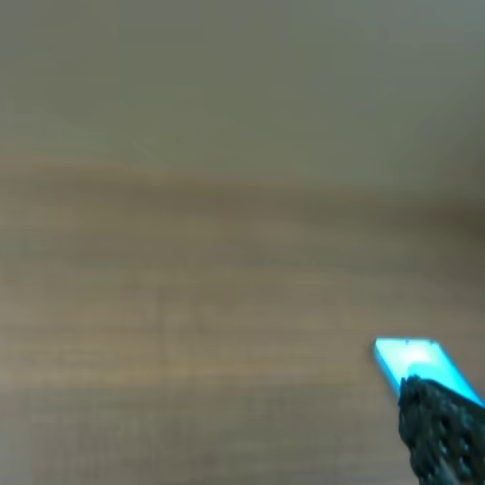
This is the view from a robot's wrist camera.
- the phone from gripper fingertips: 0.340 meters
